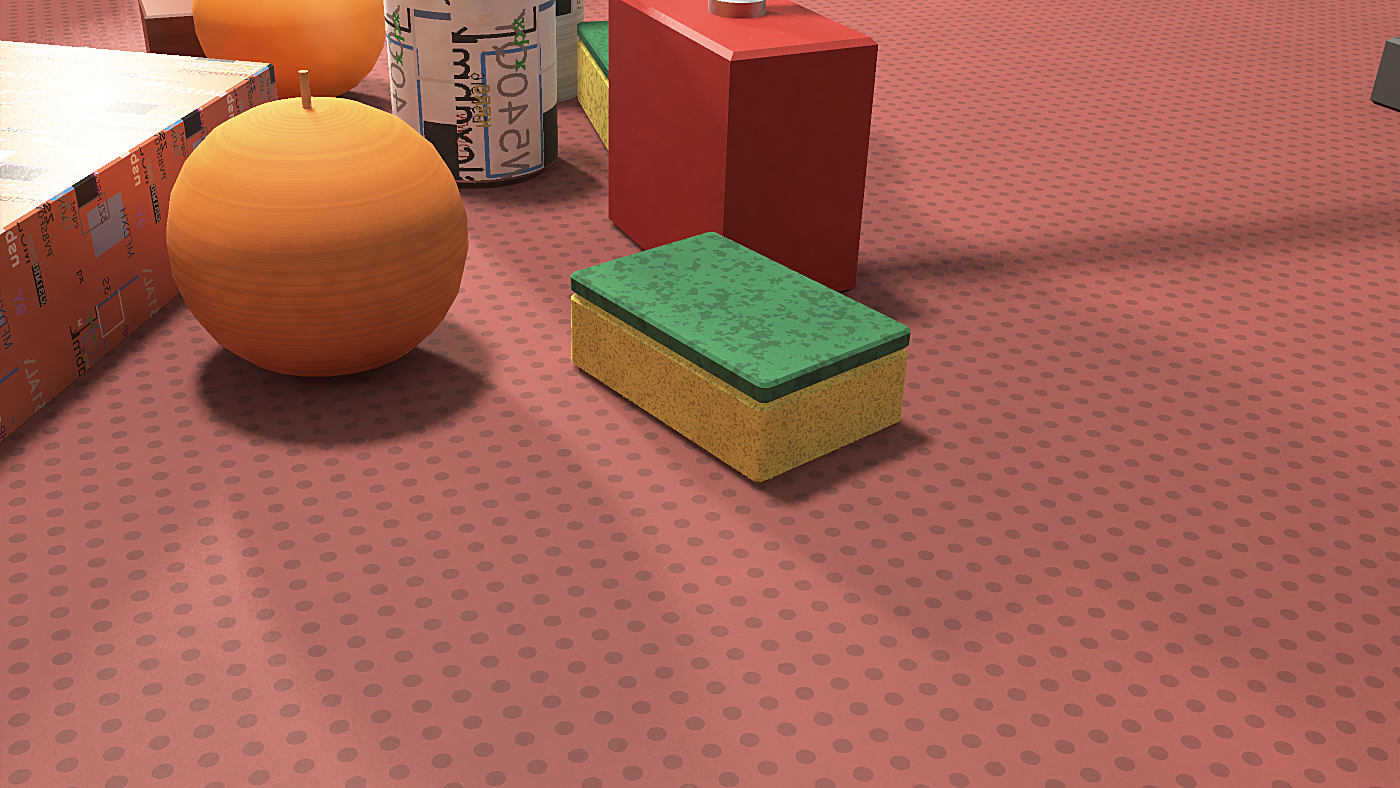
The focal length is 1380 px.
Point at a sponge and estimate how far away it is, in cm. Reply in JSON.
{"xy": [739, 352], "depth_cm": 36.5}
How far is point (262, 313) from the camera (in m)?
0.369
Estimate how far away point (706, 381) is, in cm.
36.8
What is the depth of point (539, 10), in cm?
52.6
